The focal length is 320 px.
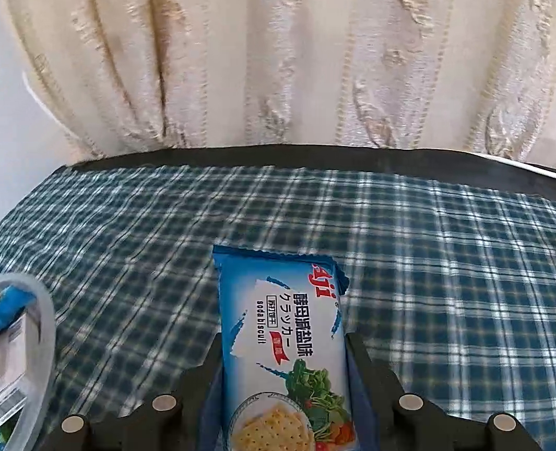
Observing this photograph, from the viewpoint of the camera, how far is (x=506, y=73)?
0.270 meters

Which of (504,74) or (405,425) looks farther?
(504,74)

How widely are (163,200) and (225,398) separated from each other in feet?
0.971

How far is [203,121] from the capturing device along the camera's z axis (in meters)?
0.422

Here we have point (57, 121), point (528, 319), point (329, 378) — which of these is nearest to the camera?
point (329, 378)

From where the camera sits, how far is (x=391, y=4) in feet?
0.888

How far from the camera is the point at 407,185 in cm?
32.2

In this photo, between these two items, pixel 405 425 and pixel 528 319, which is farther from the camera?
pixel 528 319

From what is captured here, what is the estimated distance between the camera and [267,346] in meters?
0.100

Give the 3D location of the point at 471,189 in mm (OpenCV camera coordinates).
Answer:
(216, -46, 314)

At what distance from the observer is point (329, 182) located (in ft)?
1.114

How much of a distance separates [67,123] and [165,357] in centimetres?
44.3

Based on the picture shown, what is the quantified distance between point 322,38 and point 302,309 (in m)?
0.323

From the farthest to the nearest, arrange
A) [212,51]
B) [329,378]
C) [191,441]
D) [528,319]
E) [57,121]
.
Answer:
[57,121], [212,51], [528,319], [329,378], [191,441]

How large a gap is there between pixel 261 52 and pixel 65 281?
12.44 inches

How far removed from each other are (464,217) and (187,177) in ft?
1.047

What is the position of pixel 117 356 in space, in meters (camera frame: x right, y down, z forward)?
(-0.113, 0.088, 0.191)

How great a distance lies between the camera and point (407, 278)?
0.222 meters

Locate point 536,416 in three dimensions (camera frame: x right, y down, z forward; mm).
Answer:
(154, 109, 118)

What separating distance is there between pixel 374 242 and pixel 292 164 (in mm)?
163

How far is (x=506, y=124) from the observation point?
310 millimetres

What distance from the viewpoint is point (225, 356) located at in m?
0.097

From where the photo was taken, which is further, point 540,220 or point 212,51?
point 212,51
